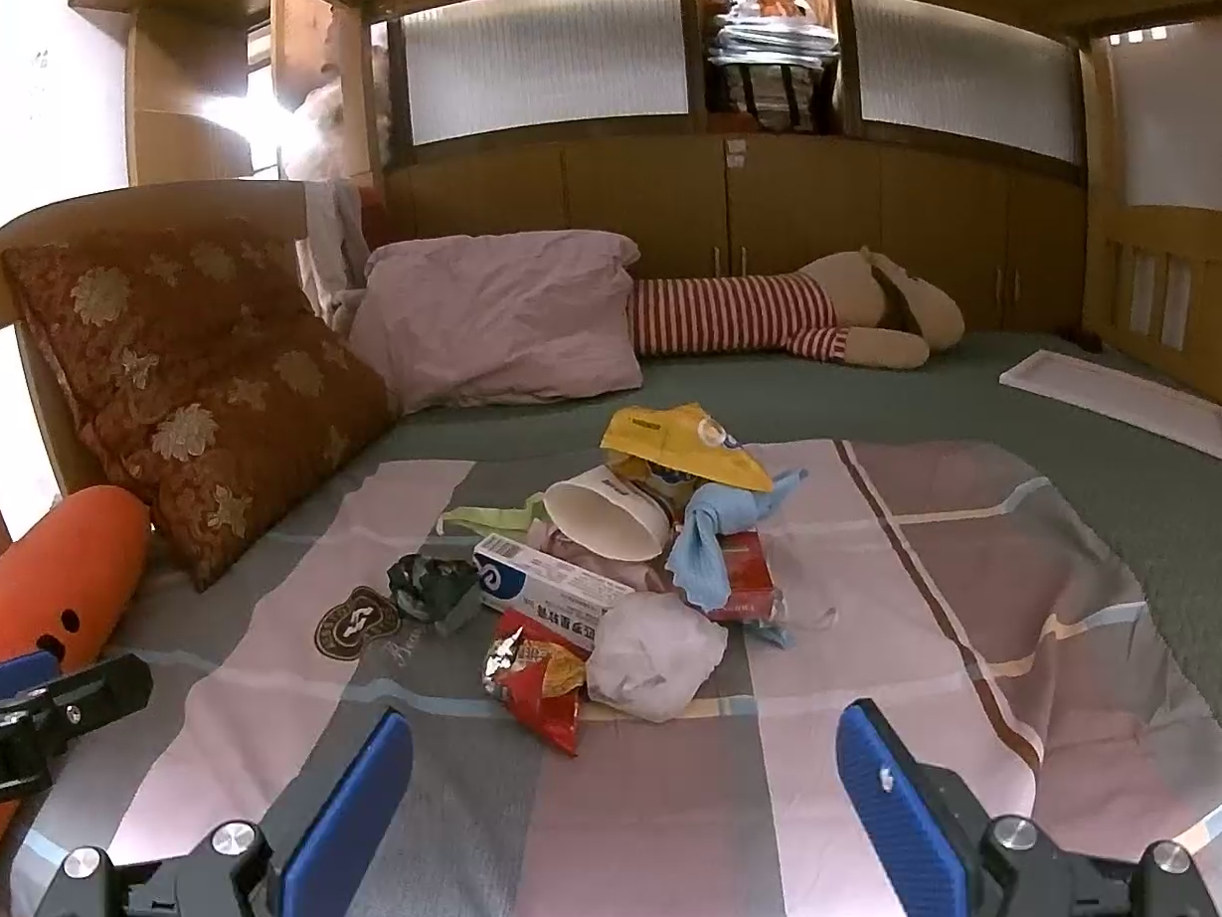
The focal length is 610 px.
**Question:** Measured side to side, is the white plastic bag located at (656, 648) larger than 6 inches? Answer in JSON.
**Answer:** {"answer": false}

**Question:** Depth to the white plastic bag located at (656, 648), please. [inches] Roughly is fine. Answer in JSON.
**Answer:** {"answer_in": 13}

